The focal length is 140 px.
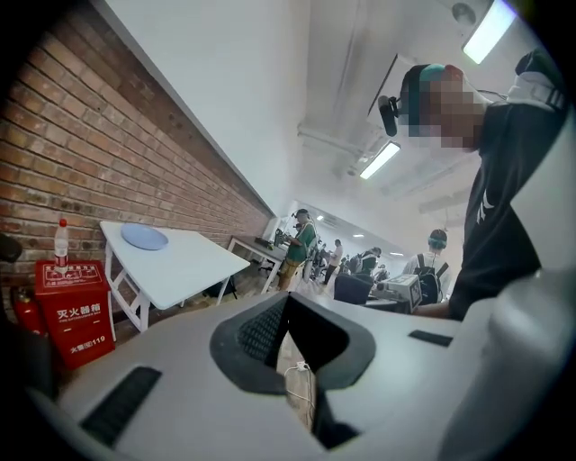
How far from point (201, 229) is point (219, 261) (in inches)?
23.21

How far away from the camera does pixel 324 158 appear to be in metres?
3.156

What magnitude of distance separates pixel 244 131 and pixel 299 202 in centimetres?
320.5

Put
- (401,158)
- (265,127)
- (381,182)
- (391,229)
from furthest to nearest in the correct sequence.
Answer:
(391,229)
(381,182)
(401,158)
(265,127)

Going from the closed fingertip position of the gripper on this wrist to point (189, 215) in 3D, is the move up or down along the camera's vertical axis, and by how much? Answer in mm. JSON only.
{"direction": "up", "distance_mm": 155}

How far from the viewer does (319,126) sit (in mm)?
2185

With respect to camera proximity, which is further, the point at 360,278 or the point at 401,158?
the point at 401,158

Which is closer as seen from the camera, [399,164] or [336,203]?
[399,164]

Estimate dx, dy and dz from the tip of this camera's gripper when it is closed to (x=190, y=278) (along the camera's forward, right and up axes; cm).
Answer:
(37.0, -41.5, -16.0)

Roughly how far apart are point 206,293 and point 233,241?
78.7 cm

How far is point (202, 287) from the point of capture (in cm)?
48.0

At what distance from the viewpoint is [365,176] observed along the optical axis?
262.7 centimetres

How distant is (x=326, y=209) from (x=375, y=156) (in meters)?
2.088

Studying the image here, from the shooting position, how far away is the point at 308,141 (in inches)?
108.76

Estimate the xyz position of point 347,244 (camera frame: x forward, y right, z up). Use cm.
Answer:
(426.4, 199.3, -54.6)

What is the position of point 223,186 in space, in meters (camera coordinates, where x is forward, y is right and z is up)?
(1.262, -0.641, 0.414)

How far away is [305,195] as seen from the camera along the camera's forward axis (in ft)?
12.835

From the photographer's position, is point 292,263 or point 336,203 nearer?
point 292,263

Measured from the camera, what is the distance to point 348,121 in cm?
181.4

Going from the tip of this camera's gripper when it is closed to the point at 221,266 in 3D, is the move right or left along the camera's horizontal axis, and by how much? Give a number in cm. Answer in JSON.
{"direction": "left", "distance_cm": 39.8}

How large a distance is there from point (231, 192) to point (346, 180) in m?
3.370

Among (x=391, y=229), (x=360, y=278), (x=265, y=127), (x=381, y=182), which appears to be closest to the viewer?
(x=360, y=278)

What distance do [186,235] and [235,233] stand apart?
1083 mm

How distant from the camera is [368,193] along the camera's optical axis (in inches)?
140.29

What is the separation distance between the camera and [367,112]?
1.478 metres

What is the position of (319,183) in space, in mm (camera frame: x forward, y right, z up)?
(3807, 945, 1311)

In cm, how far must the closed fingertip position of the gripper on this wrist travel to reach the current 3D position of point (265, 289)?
193.9
